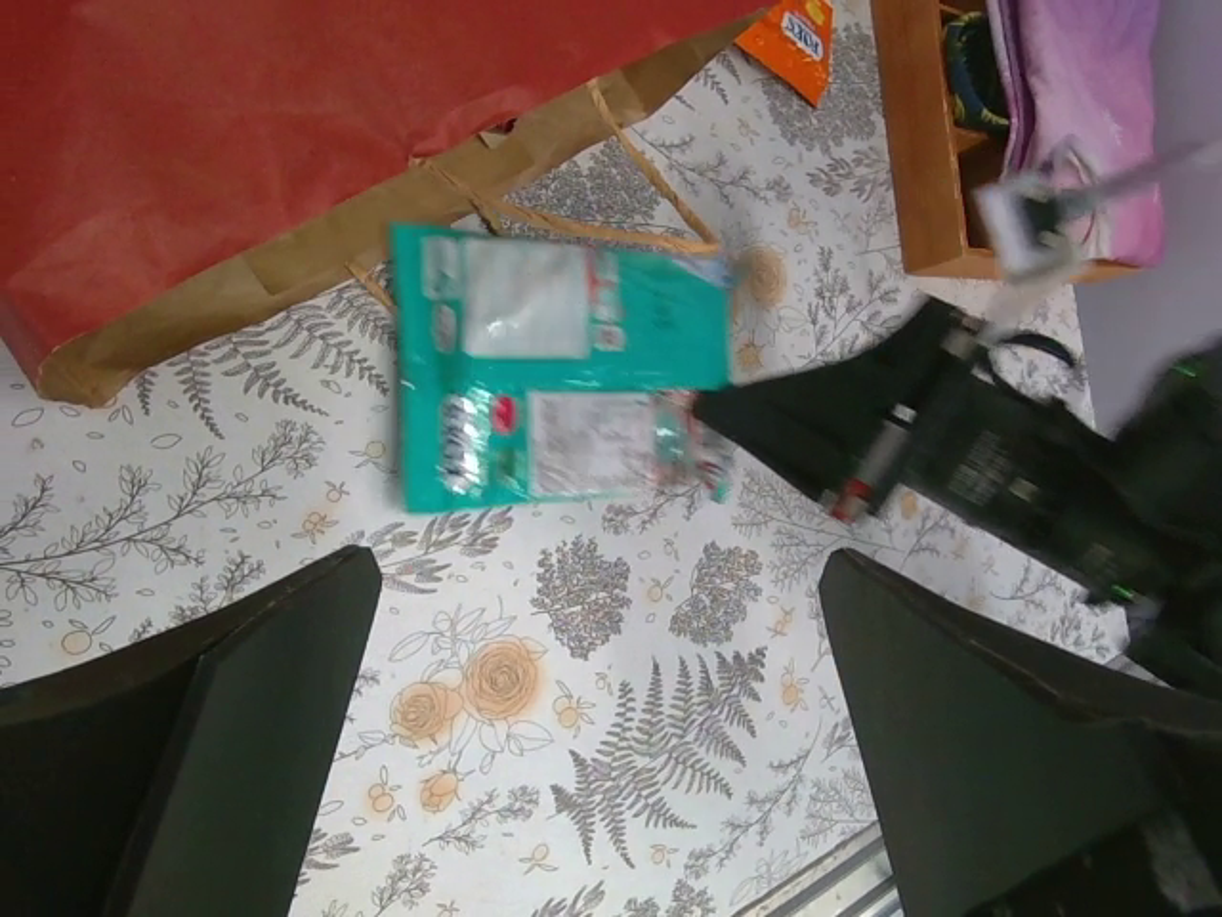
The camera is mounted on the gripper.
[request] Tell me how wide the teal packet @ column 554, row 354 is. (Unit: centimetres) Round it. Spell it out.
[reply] sixteen centimetres
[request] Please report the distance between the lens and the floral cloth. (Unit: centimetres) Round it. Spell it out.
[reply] thirty-nine centimetres
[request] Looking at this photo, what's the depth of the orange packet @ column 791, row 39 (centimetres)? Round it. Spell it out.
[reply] forty-seven centimetres
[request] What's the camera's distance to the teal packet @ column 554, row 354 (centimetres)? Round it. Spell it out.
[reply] thirty-five centimetres
